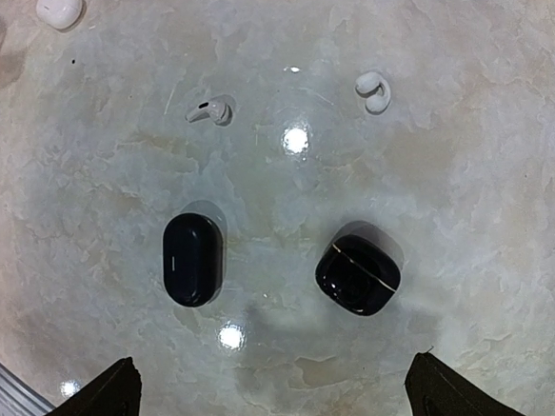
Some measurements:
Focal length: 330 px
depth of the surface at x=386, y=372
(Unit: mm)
219 mm

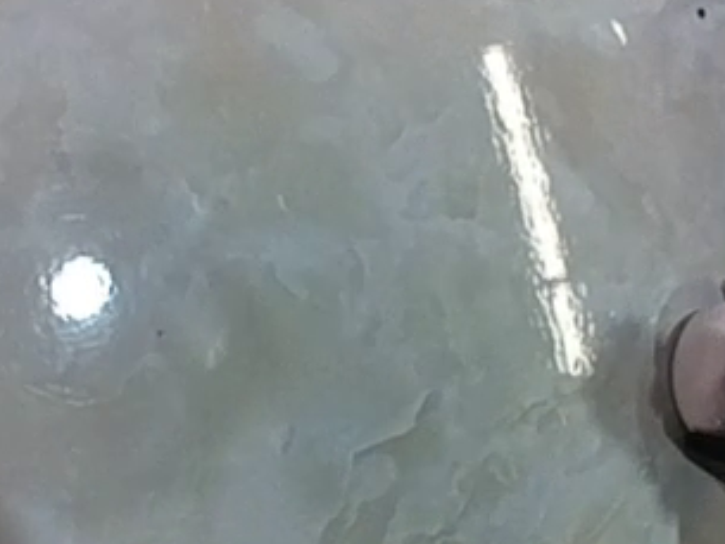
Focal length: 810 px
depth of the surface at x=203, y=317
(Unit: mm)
186 mm

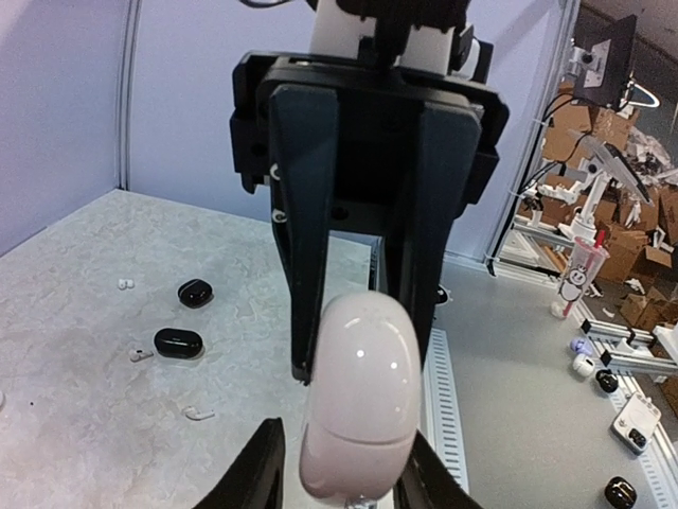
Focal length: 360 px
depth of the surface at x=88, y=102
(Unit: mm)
674 mm

